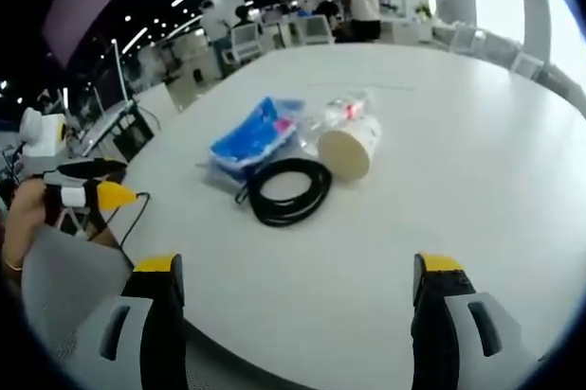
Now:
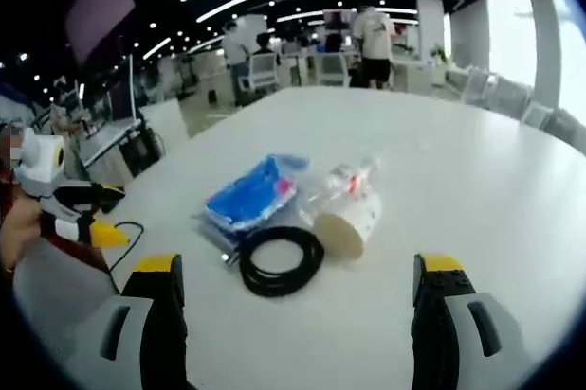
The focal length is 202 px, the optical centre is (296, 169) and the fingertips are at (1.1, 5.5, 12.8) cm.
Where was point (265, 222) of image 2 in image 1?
[269, 157]
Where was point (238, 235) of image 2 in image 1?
[245, 171]
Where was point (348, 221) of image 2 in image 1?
[351, 135]
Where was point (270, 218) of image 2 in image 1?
[274, 153]
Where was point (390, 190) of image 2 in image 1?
[386, 122]
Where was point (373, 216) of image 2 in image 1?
[374, 134]
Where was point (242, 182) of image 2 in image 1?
[242, 124]
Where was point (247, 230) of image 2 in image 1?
[253, 165]
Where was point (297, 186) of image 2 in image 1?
[296, 123]
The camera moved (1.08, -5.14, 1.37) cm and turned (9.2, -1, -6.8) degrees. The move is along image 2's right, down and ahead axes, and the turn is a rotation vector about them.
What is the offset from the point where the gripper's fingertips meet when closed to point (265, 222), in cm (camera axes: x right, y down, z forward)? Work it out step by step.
In image 1: (269, 157)
Lens distortion: too large to triangulate
Depth by eye ≈ 28.9 cm
Right of the camera ≈ -4.6 cm
Down from the camera ≈ 7.9 cm
Offset = (right, down, depth) - fingertips = (-4.6, 7.9, 28.9) - (1.1, 5.5, 12.8) = (-5.7, 2.4, 16.1) cm
Between the fingers? no
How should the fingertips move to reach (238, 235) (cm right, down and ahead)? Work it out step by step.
In image 1: (245, 171)
Lens distortion: too large to triangulate
Depth by eye ≈ 26.2 cm
Right of the camera ≈ -8.0 cm
Down from the camera ≈ 9.2 cm
Offset = (right, down, depth) - fingertips = (-8.0, 9.2, 26.2) - (1.1, 5.5, 12.8) = (-9.1, 3.7, 13.4) cm
Between the fingers? no
